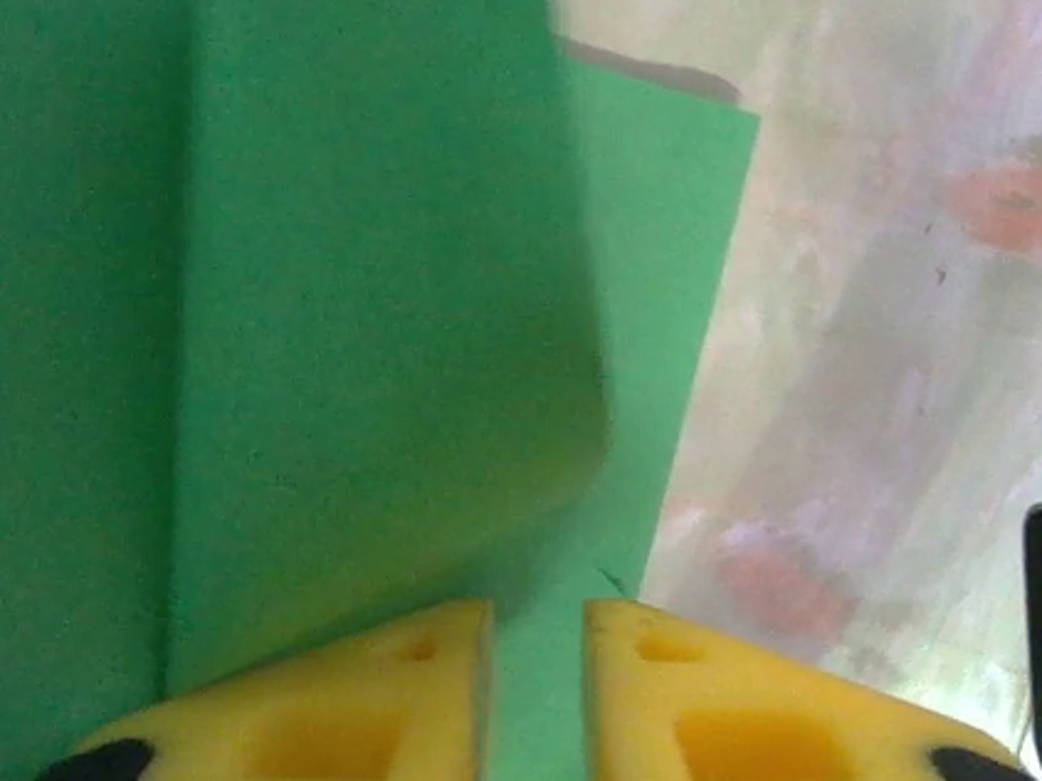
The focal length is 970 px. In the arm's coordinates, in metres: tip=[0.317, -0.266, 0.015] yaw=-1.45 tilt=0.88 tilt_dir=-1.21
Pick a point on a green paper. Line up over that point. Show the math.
Green paper: at (393, 404)
Going straight down, the gripper lands at: (515, 573)
Error right in the image ≈ -0.018 m
Error up in the image ≈ 0.027 m
Image right, in the arm's axes = (cos(yaw), sin(yaw)) = (cos(-1.45), sin(-1.45)) = (0.121, -0.993)
Image up, in the arm's axes = (-sin(yaw), cos(yaw)) = (0.993, 0.121)
Move = error right × image right + error up × image up = -0.018 × (0.121, -0.993) + 0.027 × (0.993, 0.121) = (0.025, 0.021) m
New position = tip + move = (0.317, -0.266) + (0.025, 0.021) = (0.342, -0.245) m
Length of the move = √(0.025² + 0.021²) = 0.033 m
Lined up already (within 0.02 m)? 0.033 ≥ 0.02, so no
